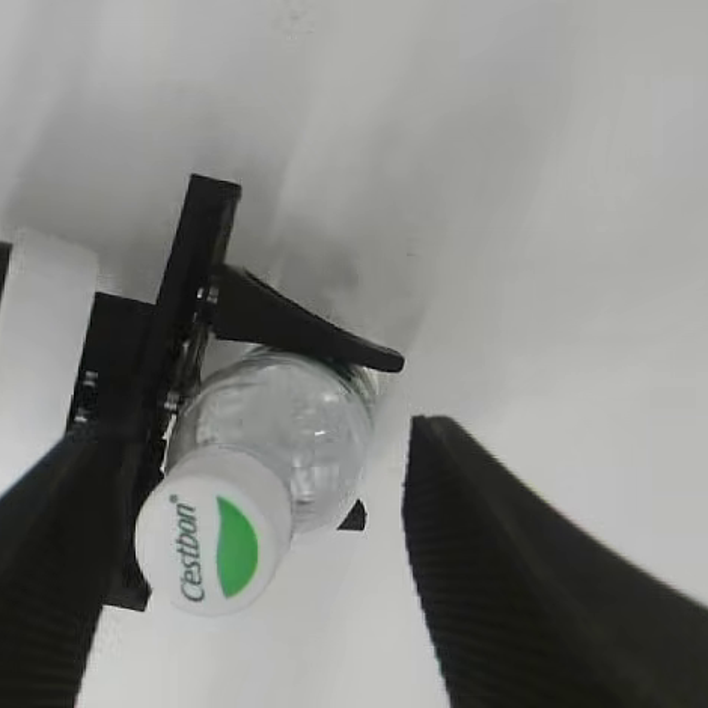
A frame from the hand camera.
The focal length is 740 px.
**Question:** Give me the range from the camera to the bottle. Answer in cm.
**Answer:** 20.7

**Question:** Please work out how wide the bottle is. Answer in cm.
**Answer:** 5.3

